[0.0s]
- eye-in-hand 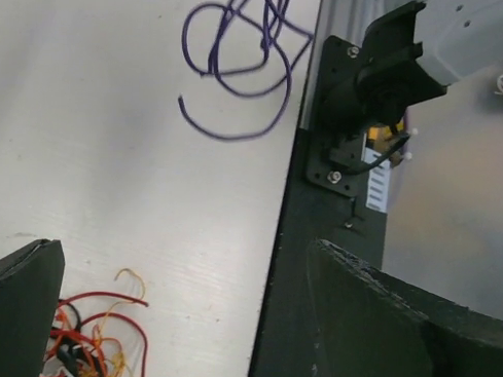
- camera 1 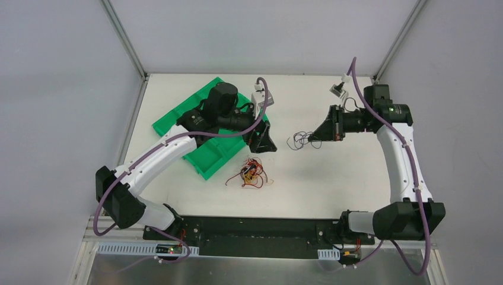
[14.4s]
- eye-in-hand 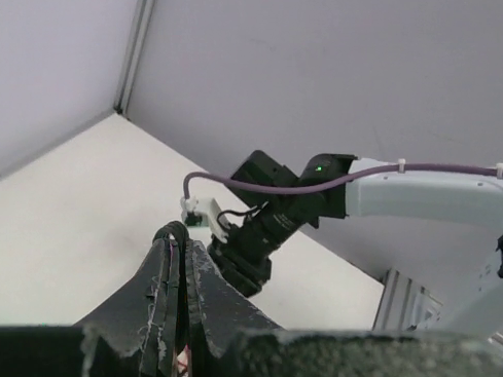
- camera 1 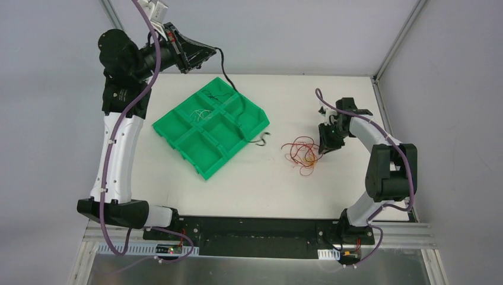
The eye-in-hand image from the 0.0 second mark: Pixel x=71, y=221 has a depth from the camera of 37.9 centimetres.
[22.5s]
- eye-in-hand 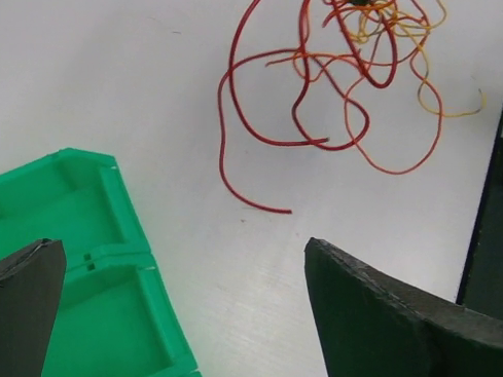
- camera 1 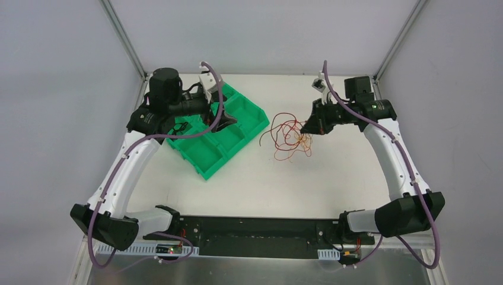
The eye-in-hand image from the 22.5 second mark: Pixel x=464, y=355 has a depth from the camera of 6.9 centimetres.
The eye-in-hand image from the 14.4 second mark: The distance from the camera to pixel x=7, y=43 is 62.1 centimetres.
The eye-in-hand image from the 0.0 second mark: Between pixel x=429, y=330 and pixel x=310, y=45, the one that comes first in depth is pixel x=429, y=330.
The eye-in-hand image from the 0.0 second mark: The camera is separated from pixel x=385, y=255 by 53.0 centimetres.
